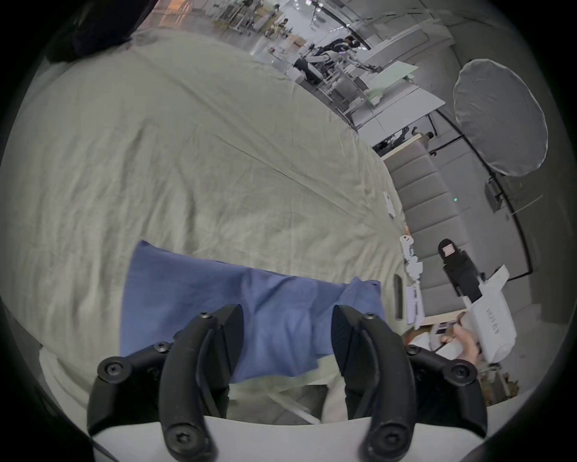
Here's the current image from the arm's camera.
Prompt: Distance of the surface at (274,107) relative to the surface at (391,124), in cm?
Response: 290.1 centimeters

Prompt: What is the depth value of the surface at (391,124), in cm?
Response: 219.4 centimeters

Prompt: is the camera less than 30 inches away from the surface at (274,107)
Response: yes

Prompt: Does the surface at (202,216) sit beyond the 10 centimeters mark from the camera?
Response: yes

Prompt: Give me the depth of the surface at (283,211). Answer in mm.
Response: 295 millimeters

